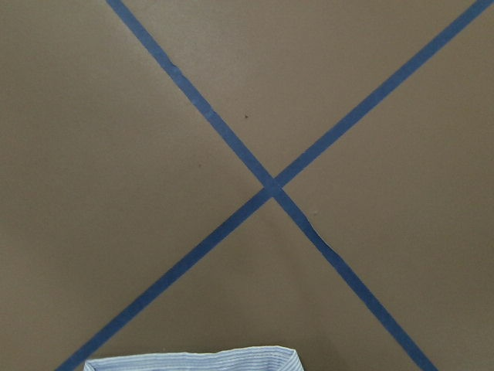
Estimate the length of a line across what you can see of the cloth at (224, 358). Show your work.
True size ≈ 15.4 cm
Endpoints: (99, 358), (299, 358)
Size in pixels = 299 − 99 = 200 px
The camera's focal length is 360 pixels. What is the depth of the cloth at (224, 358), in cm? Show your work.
Depth = focal length × true size ÷ size in pixels = 360 × 15.4 ÷ 200 = 27.7 cm
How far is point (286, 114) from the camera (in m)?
0.288
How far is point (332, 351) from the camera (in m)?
0.276
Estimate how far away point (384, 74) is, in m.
0.288
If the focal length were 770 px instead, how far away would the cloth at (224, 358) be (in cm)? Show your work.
Depth = focal length × true size ÷ size in pixels = 770 × 15.4 ÷ 200 = 59.3 cm
